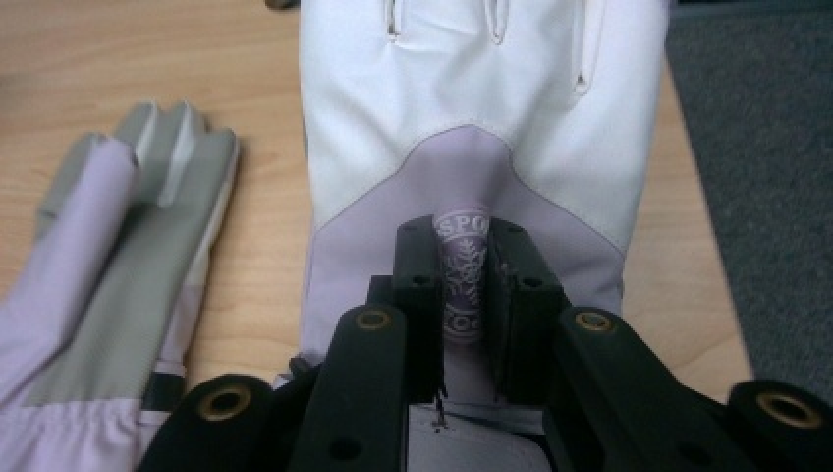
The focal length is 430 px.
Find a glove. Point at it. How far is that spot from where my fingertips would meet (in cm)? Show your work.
Where the fingertips would meet: pixel (449, 260), depth: about 11.2 cm
Glove: pixel (482, 101), depth: about 11.2 cm
Forward = object depth - fingertip depth = 11.2 - 11.2 = 0.0 cm
Right of the fingertips: about 0.9 cm
Down from the fingertips: about -4.2 cm
Distance = sqrt(forward^2 + right^2 + down^2) = sqrt(0.0^2 + 0.9^2 + (-4.2)^2) = 4.3 cm
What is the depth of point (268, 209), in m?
0.24
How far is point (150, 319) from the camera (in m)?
0.19
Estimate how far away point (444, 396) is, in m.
0.08
